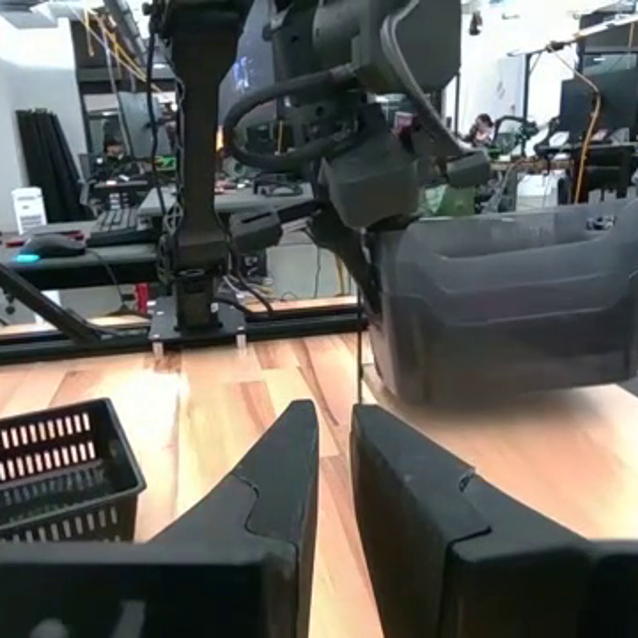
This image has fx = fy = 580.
### What is the remaining forward travel for the fingers to reach the grey baskets at (x=513, y=303)? Reply in plain English.
Roughly 310 mm ahead of the tips.

### In which lateral direction, left or right, does the grey baskets at (x=513, y=303) sit relative to the gripper? Reply in plain English.
Looks like right.

